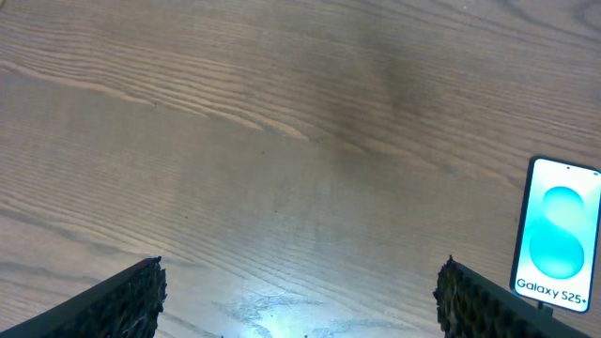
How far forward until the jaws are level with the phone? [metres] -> 0.191
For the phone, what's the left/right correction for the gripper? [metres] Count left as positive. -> -0.278
